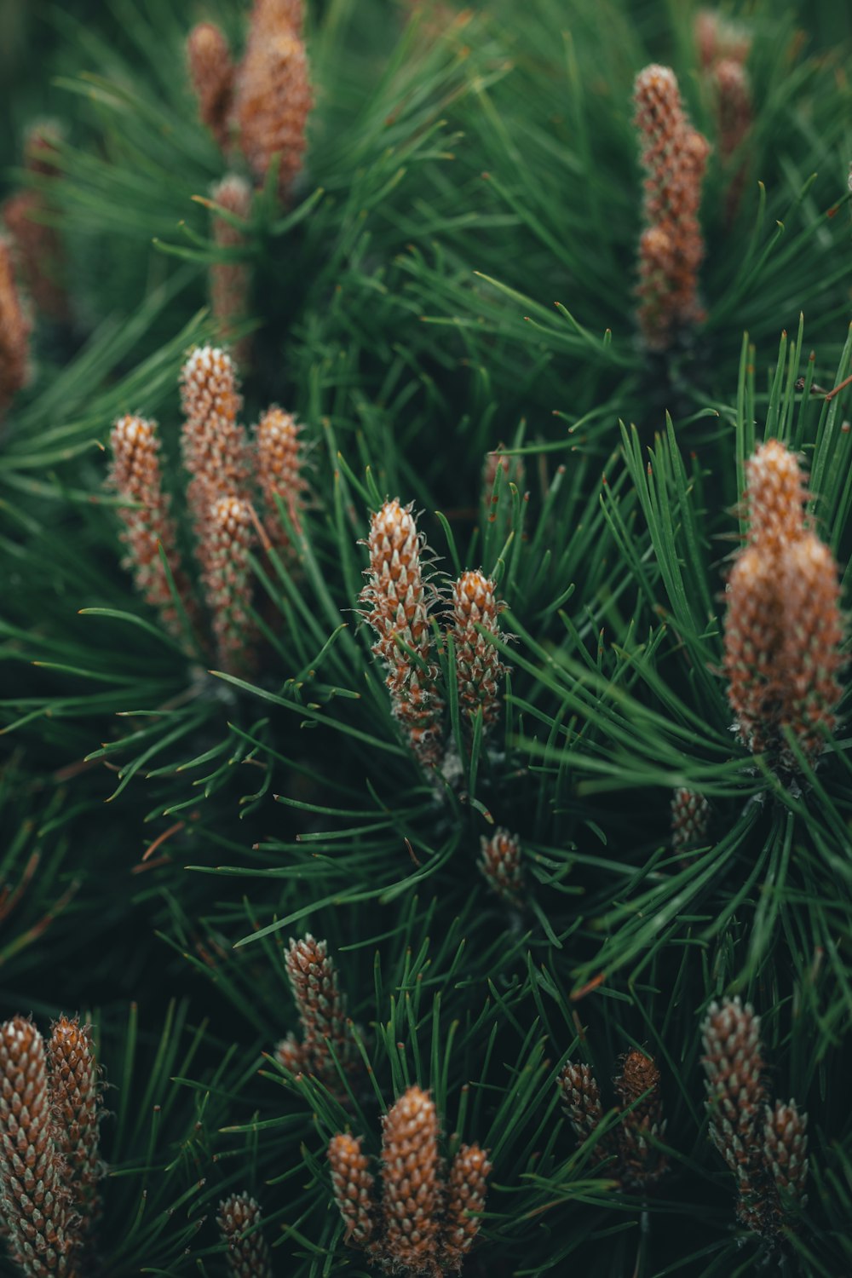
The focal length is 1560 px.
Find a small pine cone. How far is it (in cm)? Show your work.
Position in the image: (667, 207)
Edges: (664, 66), (670, 342)
Size in the image = √((670 - 664)² + (342 - 66)²) = 276 px
Actual size ≈ 6.0 cm
Depth = focal length · actual size / size in the image = 1560 · 6.0 / 276 = 33.9 cm
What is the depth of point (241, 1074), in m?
0.318
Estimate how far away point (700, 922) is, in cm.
29.9
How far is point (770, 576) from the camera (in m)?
0.262
